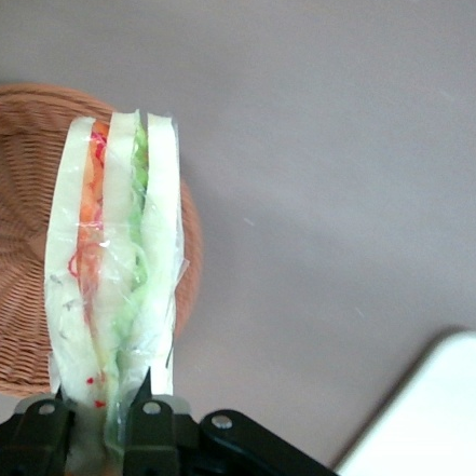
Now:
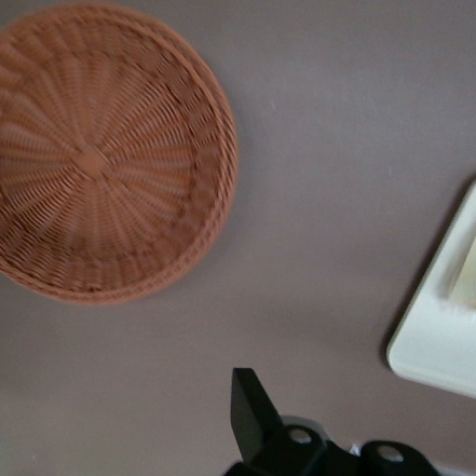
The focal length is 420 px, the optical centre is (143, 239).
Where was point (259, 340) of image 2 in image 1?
hidden
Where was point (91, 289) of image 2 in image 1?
[18, 380]
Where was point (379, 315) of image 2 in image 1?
[321, 451]
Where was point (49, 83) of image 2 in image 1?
[11, 155]
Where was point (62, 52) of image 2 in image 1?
[30, 127]
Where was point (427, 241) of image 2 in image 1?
[384, 387]
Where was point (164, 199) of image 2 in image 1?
hidden
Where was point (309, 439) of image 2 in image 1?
on the gripper
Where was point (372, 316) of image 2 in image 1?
[314, 451]
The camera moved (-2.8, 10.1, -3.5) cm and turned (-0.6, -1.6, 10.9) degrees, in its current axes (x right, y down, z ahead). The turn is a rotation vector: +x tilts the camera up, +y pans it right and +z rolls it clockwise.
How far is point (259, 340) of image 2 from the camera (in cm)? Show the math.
In image 1: hidden, so can't triangulate
Depth by eye: about 51.8 cm
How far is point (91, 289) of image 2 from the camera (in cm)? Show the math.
In image 1: (18, 380)
Lens distortion: small
With the camera's turn undone = (18, 380) rotated by (0.6, 1.6, -10.9) degrees = (59, 394)
Disparity in y = 394 - 289 = 105 px
Pixels from centre = 394 - 239 = 155 px
Depth = (focal length * move down - pixels from centre * move ahead) / disparity = (420 * 10.1 - 155 * (-3.5)) / 105 = (4242 - (-542.5)) / 105 = 4784.5 / 105 = 45.6 cm
